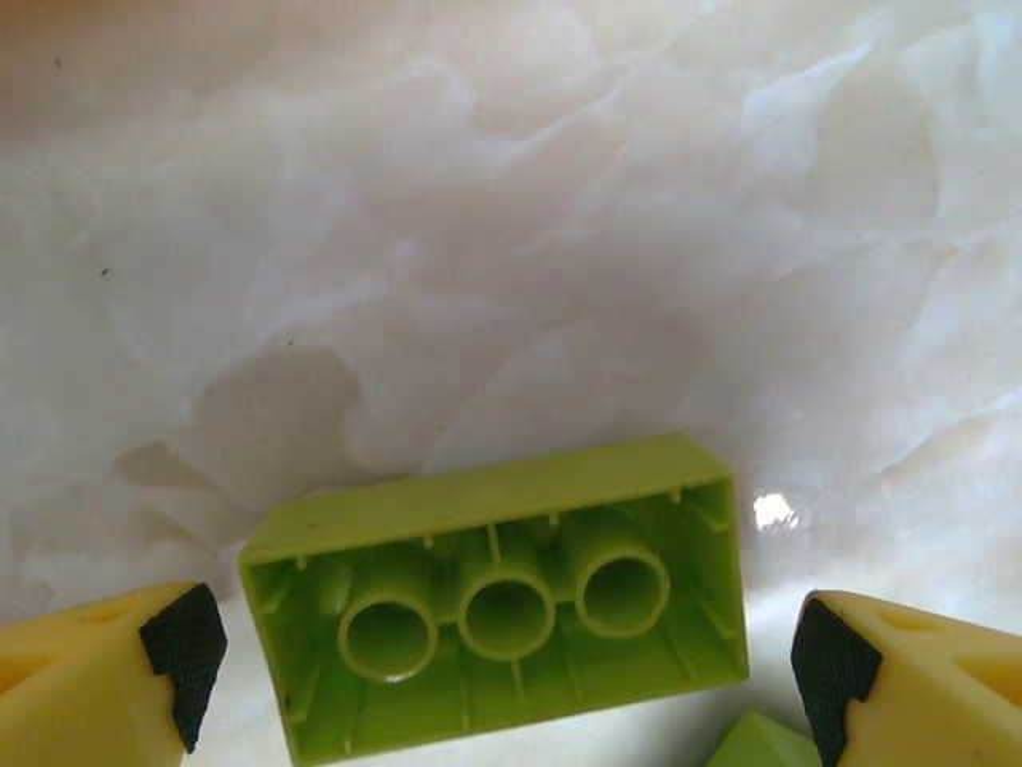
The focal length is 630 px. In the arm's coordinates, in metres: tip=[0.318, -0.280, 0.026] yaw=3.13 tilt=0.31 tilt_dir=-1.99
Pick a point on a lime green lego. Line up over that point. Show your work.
Lime green lego: at (503, 600)
Spot straight below the gripper: (505, 618)
Error right in the image ~ 0.000 m
Error up in the image ~ 0.004 m
Image right, in the arm's axes = (cos(yaw), sin(yaw)) = (cos(3.13), sin(3.13)) = (-1.000, 0.012)
Image up, in the arm's axes = (-sin(yaw), cos(yaw)) = (-0.012, -1.000)
Move = error right * image right + error up * image up = 0.000 * (-1.000, 0.012) + 0.004 * (-0.012, -1.000) = (0.000, -0.004) m
New position = tip + move = (0.318, -0.280) + (0.000, -0.004) = (0.318, -0.284) m
Length of the move = sqrt(0.000**2 + (-0.004)**2) = 0.004 m
Lined up before moving (within 0.02 m)? 0.004 < 0.02, so yes
